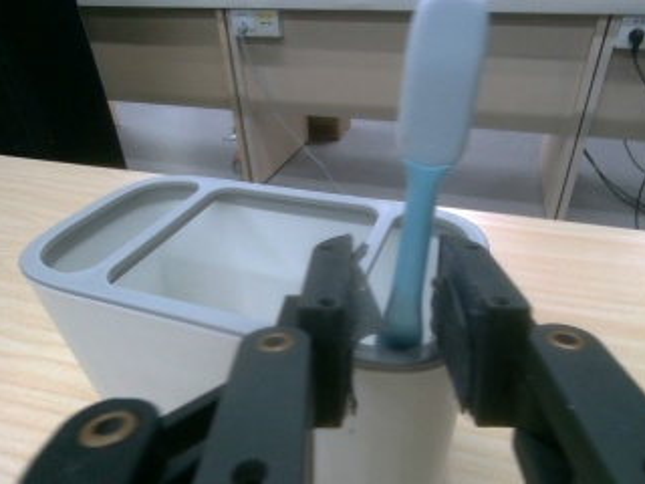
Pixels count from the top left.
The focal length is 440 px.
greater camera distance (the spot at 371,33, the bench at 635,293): the spot at 371,33
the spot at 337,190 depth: 176.6 centimeters
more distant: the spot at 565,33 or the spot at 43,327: the spot at 565,33
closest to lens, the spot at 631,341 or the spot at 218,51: the spot at 631,341
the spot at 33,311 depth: 30.2 centimeters
